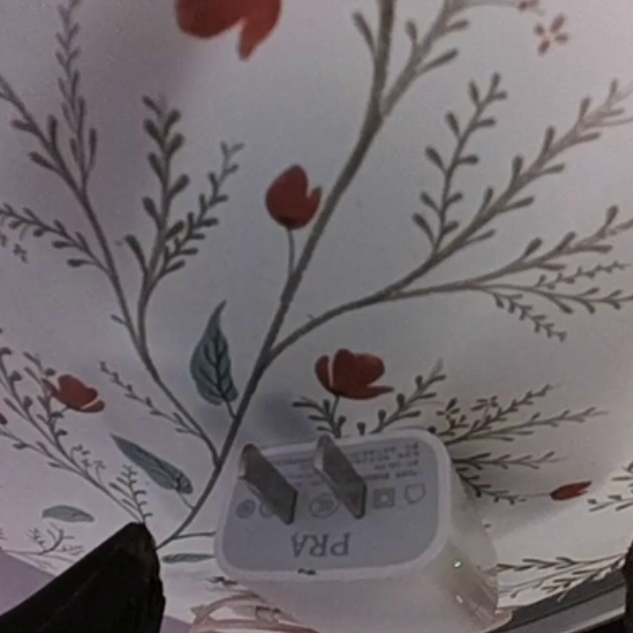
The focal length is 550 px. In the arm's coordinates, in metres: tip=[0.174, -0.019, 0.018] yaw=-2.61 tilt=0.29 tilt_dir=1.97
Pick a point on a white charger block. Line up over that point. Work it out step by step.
White charger block: at (403, 572)
Where the gripper would land: (392, 565)
Error right in the image ≈ 0.002 m
Error up in the image ≈ 0.021 m
Image right, in the arm's axes = (cos(yaw), sin(yaw)) = (cos(-2.61), sin(-2.61)) = (-0.862, -0.507)
Image up, in the arm's axes = (-sin(yaw), cos(yaw)) = (0.507, -0.862)
Move = error right × image right + error up × image up = 0.002 × (-0.862, -0.507) + 0.021 × (0.507, -0.862) = (0.009, -0.019) m
Target = tip + move = (0.174, -0.019) + (0.009, -0.019) = (0.183, -0.038) m
Distance to move = √(0.009² + (-0.019)²) = 0.021 m
Already lined up (within 0.02 m)? 0.021 ≥ 0.02, so no
